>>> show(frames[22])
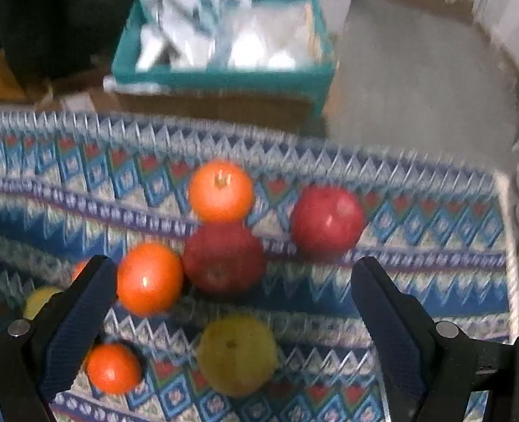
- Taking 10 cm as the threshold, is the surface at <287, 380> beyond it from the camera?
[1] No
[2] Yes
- 2
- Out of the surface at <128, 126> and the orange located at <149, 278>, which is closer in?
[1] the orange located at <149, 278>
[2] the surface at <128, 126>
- 1
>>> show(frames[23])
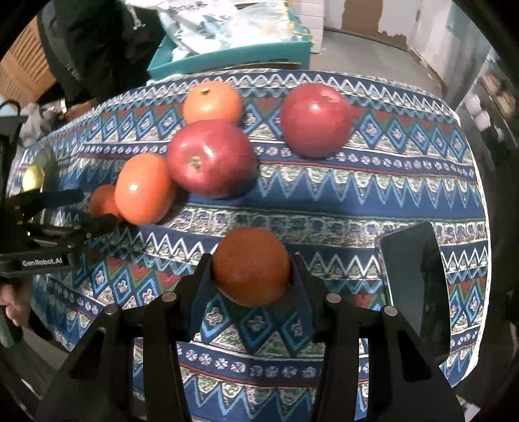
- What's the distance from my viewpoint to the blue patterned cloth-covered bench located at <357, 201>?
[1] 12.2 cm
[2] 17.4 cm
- 2
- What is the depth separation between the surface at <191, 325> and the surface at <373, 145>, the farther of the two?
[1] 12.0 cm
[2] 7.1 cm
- 1
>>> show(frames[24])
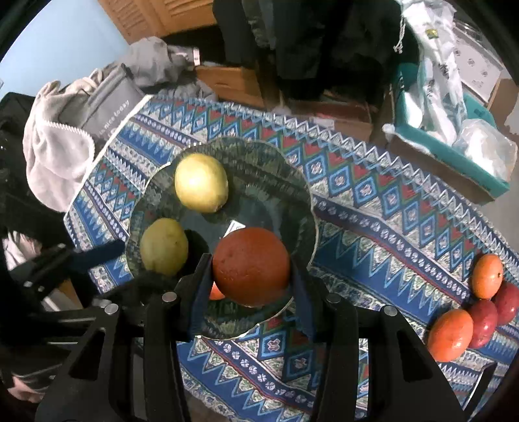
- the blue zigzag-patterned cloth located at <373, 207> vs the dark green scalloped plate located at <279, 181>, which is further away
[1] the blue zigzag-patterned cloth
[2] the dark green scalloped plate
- 2
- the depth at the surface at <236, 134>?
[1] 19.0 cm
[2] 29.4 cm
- 2
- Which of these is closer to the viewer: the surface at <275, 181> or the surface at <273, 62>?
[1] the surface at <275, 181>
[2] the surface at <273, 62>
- 1
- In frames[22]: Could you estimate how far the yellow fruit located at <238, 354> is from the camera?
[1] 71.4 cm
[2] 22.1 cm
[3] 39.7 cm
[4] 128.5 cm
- 2
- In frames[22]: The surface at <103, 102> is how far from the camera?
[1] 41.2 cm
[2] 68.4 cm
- 2
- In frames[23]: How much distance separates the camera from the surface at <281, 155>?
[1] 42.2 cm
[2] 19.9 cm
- 2
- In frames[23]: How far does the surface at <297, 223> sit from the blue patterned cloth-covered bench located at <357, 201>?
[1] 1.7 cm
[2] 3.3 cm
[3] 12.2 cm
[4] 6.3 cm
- 4
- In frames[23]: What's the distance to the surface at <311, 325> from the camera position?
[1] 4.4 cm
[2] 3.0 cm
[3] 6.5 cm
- 3
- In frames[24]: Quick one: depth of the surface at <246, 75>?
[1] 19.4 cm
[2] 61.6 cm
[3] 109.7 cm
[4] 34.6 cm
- 2
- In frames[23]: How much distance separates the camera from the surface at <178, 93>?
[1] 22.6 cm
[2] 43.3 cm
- 1
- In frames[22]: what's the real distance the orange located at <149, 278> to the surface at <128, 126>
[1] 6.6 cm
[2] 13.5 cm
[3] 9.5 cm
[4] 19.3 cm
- 4
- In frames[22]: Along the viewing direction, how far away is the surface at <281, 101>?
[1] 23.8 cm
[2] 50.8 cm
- 2
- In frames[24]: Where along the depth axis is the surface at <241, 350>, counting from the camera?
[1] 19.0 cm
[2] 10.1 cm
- 1
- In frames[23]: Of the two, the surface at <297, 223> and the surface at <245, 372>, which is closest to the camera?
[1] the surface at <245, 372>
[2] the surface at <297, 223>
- 1
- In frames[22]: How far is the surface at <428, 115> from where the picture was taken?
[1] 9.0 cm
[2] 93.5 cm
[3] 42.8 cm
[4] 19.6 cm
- 2
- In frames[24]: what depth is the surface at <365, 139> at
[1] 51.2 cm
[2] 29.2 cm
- 1
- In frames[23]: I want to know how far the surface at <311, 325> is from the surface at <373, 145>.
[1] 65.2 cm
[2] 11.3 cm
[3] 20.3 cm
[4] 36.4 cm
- 3
